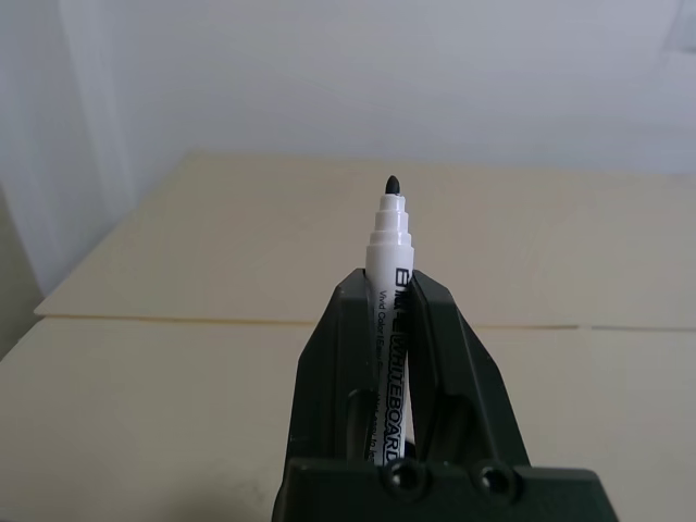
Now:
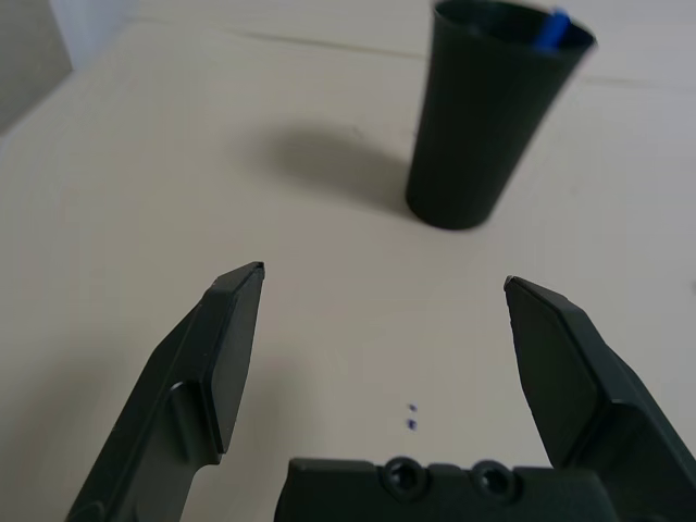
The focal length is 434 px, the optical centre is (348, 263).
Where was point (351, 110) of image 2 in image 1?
[273, 428]
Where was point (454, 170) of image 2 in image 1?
out of view
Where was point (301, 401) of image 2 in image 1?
out of view
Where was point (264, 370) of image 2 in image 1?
out of view
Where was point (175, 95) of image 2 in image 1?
[76, 422]
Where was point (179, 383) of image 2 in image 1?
on the gripper
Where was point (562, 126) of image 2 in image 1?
hidden
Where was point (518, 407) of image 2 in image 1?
out of view
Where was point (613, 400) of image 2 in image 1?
on the gripper
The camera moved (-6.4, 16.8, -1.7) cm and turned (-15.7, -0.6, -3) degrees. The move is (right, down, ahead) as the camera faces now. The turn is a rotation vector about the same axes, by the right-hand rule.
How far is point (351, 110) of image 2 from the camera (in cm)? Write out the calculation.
Match in image 1: (273, 428)
Lens distortion: small
Corrected for the turn = (273, 428) rotated by (15.7, 0.6, 3) degrees = (277, 298)
Disparity in y = 298 - 110 = 188 px
Pixels from centre = 298 - 263 = 35 px
Depth = (focal length × move down - pixels from centre × move ahead) / disparity = (434 × 16.8 - 35 × (-1.7)) / 188 = (7291.2 - (-59.5)) / 188 = 7350.7 / 188 = 39.1 cm
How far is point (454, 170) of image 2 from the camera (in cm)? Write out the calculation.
Match in image 1: out of view, so can't triangulate
Depth ≈ 25.4 cm
